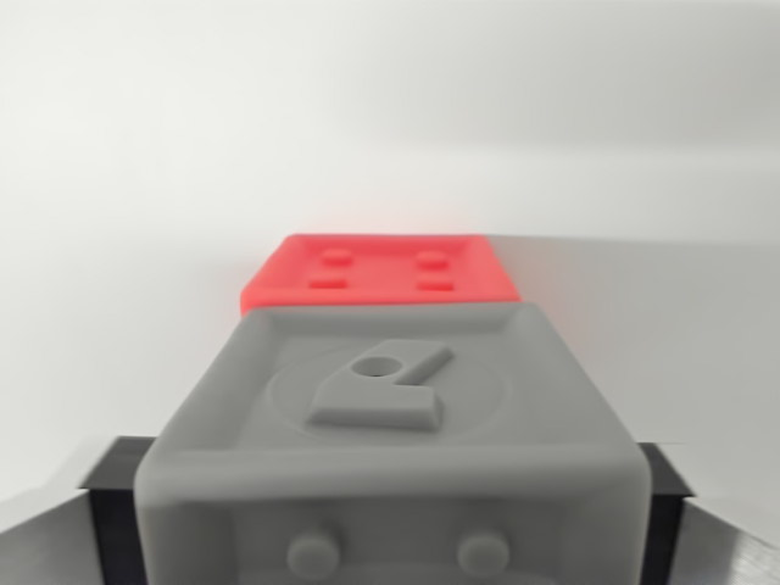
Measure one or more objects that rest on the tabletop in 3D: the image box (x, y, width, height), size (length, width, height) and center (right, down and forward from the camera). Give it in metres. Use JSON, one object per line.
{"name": "red plastic block", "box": [241, 235, 279, 78], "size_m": [0.053, 0.005, 0.050], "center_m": [-0.002, -0.007, 0.144]}

